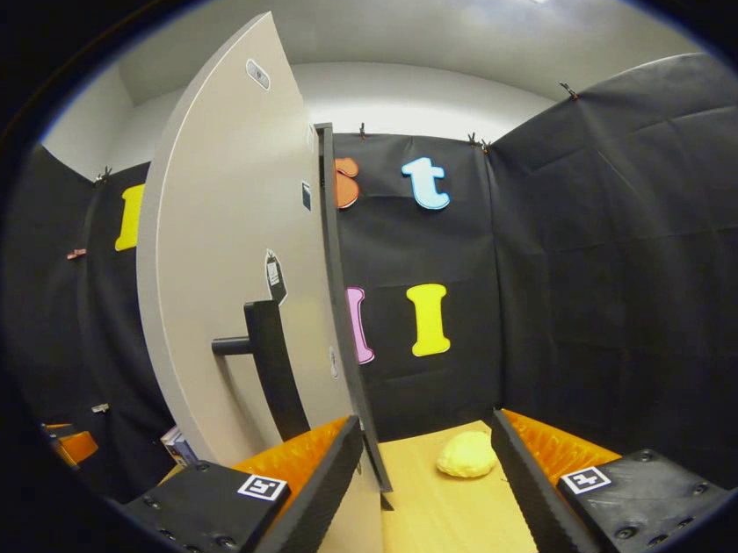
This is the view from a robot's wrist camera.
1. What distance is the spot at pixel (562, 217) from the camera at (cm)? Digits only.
63.7
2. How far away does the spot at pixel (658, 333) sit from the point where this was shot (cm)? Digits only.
35.7
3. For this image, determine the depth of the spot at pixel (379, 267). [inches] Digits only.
34.5
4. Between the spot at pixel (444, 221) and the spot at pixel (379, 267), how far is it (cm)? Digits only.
28.9
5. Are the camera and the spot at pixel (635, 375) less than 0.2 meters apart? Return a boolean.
False
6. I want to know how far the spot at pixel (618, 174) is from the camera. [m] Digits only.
0.440
